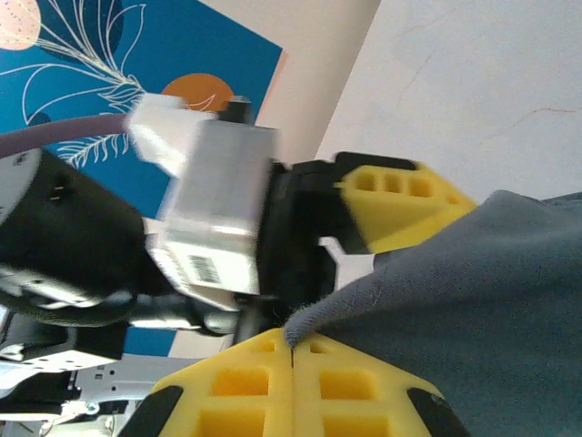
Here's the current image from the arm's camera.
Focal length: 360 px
From the lens, pixel [37, 327] is about 19.9 cm away.
From the lens, pixel [302, 34] is about 72.1 cm away.
From the lens, pixel [357, 258] is about 55.9 cm away.
From the lens, pixel [206, 154] is about 10.3 cm away.
From the lens, pixel [308, 132] is about 79.0 cm away.
From the lens, pixel [175, 22] is about 62.2 cm away.
Looking through the camera, pixel [105, 399] is about 42.8 cm away.
